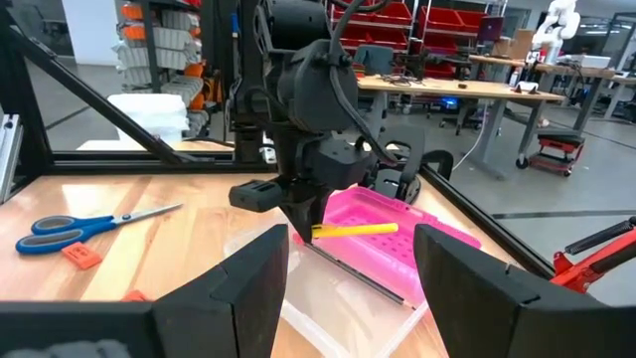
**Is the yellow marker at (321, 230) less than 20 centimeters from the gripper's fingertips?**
no

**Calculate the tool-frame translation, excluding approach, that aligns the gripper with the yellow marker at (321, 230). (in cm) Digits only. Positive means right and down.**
(-0.9, 14.1)

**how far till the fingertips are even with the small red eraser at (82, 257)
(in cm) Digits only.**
22.2

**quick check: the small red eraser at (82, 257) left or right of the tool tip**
left

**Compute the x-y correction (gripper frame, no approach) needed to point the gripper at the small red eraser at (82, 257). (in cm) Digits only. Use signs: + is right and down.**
(-28.9, 16.0)

